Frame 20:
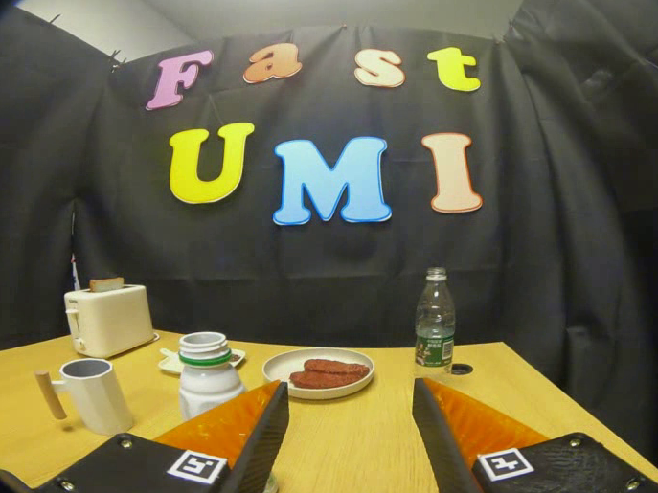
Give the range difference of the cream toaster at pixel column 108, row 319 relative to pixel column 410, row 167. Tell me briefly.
-297 mm, approximately.
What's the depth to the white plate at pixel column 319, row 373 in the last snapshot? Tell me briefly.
It's 514 mm away.
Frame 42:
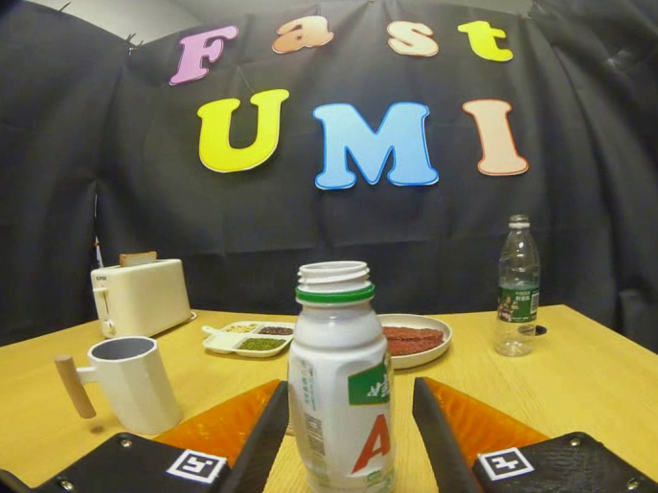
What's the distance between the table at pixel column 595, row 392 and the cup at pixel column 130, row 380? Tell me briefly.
I'd say 476 mm.
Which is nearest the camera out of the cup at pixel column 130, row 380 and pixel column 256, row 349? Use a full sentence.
The closer one is the cup at pixel column 130, row 380.
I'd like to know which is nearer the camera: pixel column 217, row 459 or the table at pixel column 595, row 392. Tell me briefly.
It's pixel column 217, row 459.
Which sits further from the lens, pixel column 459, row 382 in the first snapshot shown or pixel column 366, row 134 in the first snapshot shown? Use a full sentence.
Pixel column 366, row 134 in the first snapshot shown, it's more distant.
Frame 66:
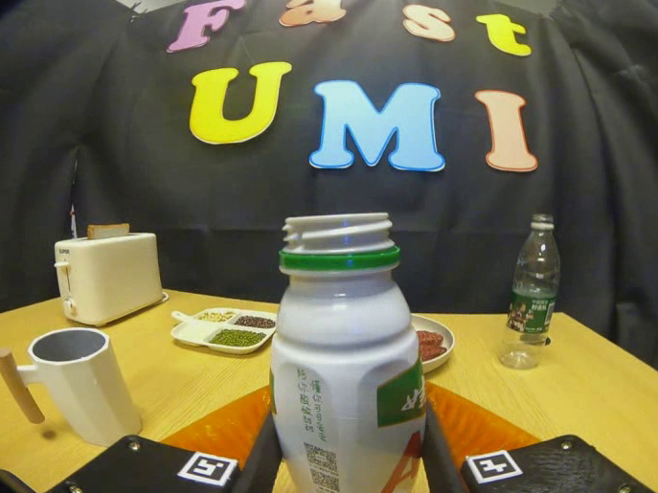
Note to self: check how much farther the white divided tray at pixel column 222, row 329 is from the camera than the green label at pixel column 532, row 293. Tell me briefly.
By about 128 mm.
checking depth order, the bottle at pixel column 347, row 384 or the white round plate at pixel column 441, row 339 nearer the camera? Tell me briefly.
The bottle, it seems.
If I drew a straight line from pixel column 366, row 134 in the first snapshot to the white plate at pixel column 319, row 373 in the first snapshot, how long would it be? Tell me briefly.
Estimated: 759 mm.
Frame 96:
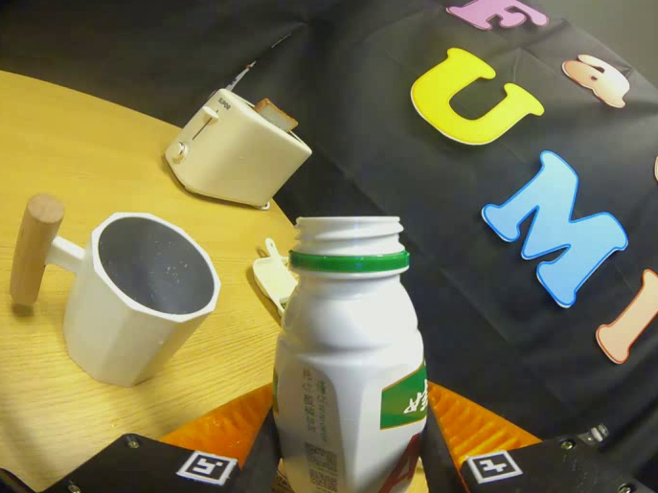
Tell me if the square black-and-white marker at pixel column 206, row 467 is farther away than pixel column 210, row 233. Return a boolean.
False
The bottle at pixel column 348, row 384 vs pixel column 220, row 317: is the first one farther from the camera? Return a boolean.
False
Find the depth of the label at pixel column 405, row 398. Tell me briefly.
Looks like 88 mm.
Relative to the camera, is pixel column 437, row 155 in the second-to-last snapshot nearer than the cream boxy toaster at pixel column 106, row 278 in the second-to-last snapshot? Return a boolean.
False
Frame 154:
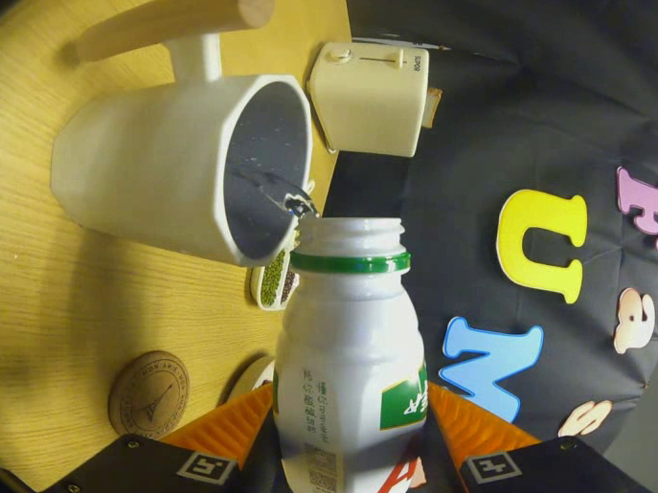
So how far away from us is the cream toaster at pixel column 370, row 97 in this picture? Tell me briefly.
Estimated at 382 mm.
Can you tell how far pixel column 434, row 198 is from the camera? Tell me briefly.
About 742 mm.
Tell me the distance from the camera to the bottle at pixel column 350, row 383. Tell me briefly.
About 84 mm.
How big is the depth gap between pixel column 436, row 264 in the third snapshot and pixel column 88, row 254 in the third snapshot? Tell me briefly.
Just about 315 mm.
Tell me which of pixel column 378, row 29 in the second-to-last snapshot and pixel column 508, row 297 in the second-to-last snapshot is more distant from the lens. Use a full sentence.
The farther one is pixel column 378, row 29 in the second-to-last snapshot.
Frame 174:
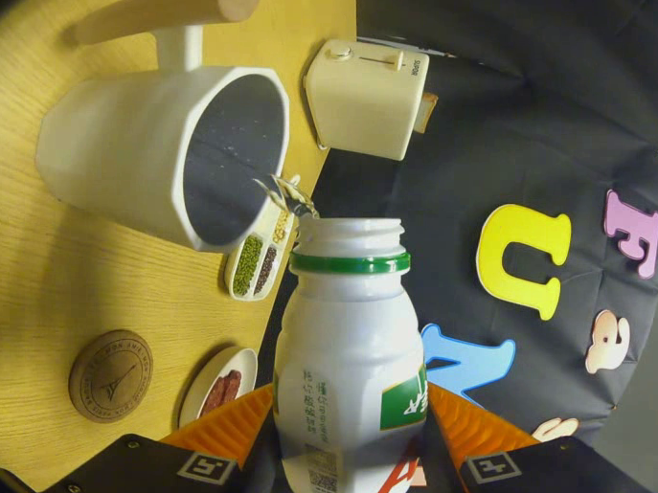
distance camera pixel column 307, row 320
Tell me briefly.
Estimated at 93 mm.
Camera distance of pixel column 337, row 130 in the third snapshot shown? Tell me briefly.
Around 754 mm.
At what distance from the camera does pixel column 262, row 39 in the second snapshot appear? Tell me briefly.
Its depth is about 896 mm.
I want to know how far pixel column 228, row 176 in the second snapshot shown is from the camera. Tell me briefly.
905 mm, roughly.
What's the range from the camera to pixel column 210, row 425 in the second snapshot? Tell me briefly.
Somewhere near 94 mm.
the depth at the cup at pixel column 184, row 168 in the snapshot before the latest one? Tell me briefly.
I'd say 81 mm.
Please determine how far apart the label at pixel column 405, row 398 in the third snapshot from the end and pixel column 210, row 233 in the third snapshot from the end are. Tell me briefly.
Approximately 400 mm.
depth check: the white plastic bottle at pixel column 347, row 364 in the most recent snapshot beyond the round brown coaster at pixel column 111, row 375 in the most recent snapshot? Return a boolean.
False
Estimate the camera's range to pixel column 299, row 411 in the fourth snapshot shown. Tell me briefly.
Close to 91 mm.
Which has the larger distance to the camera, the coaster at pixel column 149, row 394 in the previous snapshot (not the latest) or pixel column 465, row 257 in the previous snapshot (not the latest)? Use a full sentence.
The farther one is pixel column 465, row 257 in the previous snapshot (not the latest).
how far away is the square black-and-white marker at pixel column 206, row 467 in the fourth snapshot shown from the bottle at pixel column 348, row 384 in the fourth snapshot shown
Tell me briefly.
52 mm
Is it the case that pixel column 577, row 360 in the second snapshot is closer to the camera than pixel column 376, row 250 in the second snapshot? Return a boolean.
True
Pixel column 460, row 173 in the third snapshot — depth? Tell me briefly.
Roughly 722 mm from the viewpoint.
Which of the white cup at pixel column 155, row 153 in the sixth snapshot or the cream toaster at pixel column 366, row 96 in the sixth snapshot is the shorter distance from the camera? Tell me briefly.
Pretty sure it's the white cup.
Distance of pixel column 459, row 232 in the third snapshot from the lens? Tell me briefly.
731 mm.
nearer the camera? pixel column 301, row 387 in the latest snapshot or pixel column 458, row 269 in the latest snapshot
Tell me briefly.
pixel column 301, row 387 in the latest snapshot
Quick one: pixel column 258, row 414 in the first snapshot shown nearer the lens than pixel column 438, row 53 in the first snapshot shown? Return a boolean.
True
